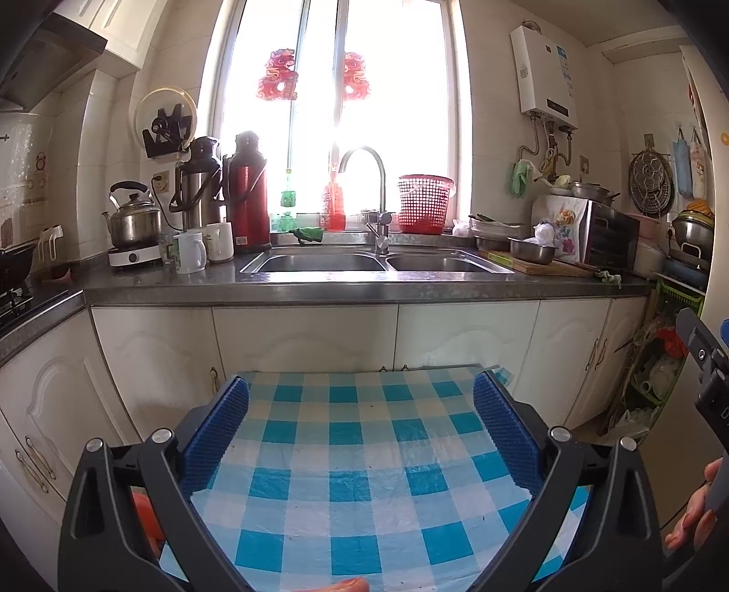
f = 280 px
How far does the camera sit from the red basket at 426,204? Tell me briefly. About 98.9cm from the camera.
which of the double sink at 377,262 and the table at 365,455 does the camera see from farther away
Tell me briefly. the double sink
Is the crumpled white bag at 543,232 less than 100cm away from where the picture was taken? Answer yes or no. Yes
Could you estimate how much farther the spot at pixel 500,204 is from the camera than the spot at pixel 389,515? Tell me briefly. Close to 79.4cm.
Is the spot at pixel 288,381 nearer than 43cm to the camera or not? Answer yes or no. No
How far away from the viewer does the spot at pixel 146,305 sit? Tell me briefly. Close to 51.4cm.
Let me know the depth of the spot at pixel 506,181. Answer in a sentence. It's 103.8cm away.
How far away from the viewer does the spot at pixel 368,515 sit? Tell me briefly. Approximately 27.7cm.
